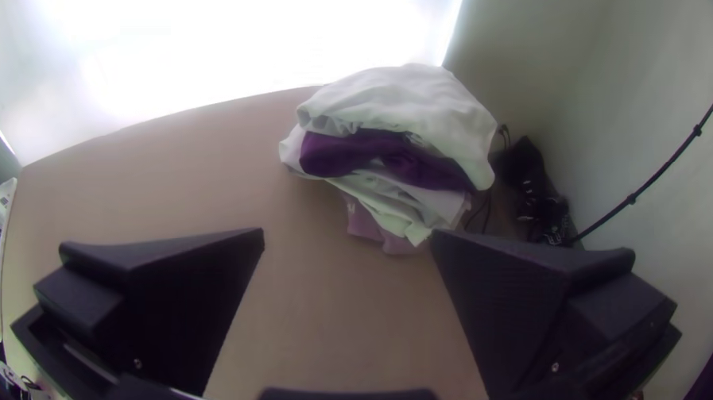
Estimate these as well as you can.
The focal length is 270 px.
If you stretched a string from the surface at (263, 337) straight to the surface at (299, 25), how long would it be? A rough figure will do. 0.68 m
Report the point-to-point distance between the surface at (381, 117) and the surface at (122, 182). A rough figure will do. 0.51 m
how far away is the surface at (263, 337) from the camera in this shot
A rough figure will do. 0.32 m
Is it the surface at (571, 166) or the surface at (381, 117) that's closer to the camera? The surface at (381, 117)
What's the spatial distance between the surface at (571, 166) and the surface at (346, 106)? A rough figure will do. 1.56 m
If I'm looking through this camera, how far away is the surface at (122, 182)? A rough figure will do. 0.39 m
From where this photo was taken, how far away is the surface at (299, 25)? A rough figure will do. 0.58 m
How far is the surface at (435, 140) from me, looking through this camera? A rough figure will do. 0.31 m
